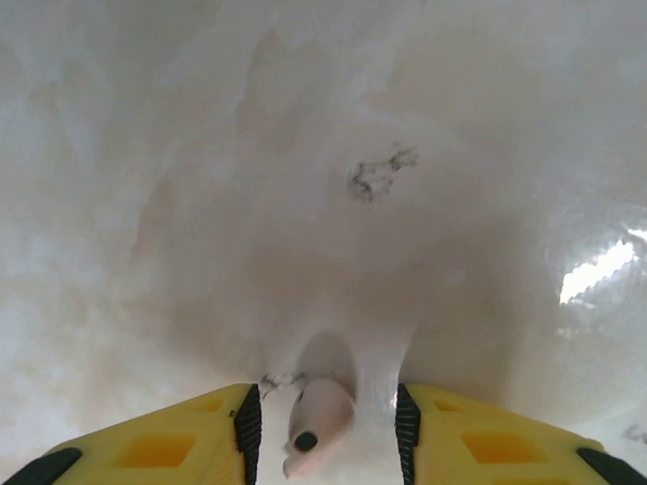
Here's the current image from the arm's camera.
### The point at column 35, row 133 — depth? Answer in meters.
0.092 m

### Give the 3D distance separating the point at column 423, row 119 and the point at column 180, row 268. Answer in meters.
0.060 m

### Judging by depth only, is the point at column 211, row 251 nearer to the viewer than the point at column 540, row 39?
no

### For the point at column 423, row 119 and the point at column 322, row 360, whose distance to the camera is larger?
the point at column 322, row 360

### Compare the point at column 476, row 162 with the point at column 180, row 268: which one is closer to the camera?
the point at column 476, row 162

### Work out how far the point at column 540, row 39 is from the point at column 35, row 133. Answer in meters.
0.100 m

